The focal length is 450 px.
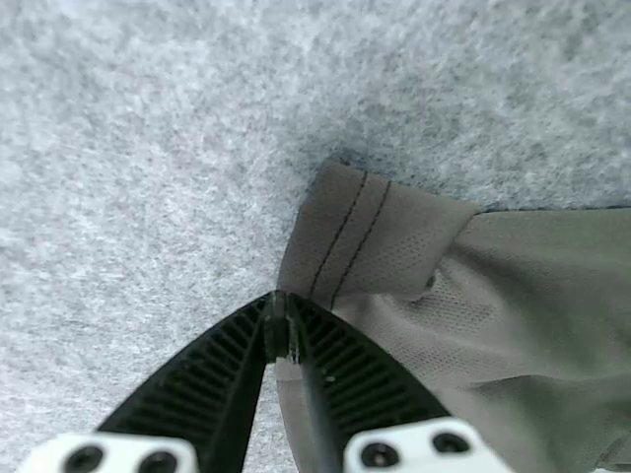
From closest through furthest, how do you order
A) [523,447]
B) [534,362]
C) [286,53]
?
[286,53] → [534,362] → [523,447]

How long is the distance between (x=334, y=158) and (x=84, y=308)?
9.9 cm

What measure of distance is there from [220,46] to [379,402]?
3.29 inches

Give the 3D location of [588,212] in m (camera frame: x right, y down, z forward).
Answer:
(0.082, -0.006, 0.131)

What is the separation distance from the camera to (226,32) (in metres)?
0.10

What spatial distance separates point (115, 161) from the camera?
0.388 ft

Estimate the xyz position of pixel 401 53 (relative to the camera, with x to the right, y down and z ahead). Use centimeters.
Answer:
(2.3, -4.2, 10.5)

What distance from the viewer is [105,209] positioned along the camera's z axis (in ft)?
0.42

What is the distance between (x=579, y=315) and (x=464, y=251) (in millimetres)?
48

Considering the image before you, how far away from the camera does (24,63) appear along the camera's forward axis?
0.10 meters

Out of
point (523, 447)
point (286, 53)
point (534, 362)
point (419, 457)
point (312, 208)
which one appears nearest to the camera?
point (419, 457)

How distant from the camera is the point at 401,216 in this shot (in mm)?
125

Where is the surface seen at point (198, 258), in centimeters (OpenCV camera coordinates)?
(-3.3, 0.8, 14.0)

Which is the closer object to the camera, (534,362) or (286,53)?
(286,53)

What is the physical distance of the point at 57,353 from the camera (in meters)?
0.17

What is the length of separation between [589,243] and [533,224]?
1.8 cm

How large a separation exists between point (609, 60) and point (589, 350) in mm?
95

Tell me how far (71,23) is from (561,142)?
125mm

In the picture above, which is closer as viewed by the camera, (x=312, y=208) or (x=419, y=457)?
(x=419, y=457)

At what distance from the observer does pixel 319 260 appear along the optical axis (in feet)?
0.44

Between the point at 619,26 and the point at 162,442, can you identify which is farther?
the point at 619,26

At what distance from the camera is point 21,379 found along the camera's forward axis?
0.570ft

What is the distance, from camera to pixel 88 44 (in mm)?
101
